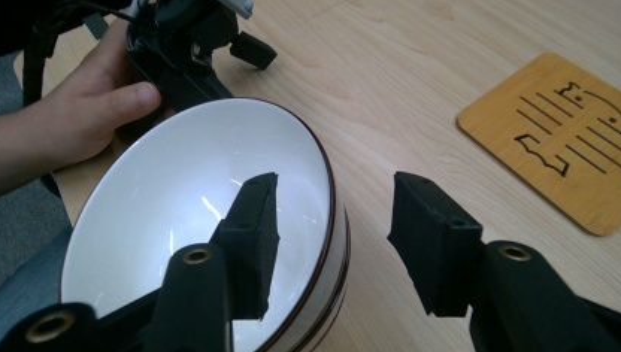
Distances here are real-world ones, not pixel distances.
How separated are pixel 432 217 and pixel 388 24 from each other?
1.084ft

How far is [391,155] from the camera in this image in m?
0.274

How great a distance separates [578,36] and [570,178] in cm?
18.3

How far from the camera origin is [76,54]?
0.342 metres

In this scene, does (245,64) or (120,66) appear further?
(245,64)

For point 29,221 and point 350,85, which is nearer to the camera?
point 350,85

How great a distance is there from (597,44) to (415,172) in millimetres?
253

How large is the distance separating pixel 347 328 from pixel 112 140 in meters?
0.248

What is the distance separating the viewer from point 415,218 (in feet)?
0.287

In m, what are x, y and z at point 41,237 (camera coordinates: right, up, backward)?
(-0.762, -0.175, -0.902)

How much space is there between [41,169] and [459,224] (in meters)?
0.304

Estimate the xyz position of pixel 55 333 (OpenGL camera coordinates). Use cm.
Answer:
(-4.2, -2.6, -5.3)

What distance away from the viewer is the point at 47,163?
24.7 cm

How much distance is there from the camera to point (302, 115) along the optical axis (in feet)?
0.973

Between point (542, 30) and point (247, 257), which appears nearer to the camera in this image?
point (247, 257)

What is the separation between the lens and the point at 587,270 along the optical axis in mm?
226

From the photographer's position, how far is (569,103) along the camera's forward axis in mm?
291

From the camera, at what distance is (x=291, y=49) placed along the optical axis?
33.8cm

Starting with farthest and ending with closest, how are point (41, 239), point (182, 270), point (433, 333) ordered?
point (41, 239)
point (433, 333)
point (182, 270)

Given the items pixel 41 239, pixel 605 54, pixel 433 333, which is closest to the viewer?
pixel 433 333

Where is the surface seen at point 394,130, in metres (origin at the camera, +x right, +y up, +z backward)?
(0.074, 0.040, -0.286)

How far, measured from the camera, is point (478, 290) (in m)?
0.073

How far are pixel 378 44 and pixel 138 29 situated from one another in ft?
0.749
